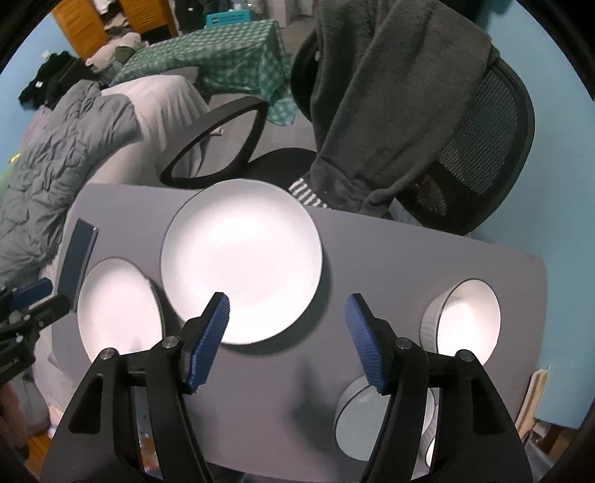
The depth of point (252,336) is 20.7cm.
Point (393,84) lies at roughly 27.0cm from the camera.
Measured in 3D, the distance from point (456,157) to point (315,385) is 39.3cm.
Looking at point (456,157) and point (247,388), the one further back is point (456,157).
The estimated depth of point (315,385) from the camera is 22.3cm.
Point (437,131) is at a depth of 27.1cm.
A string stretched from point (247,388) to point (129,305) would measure 18.7cm.
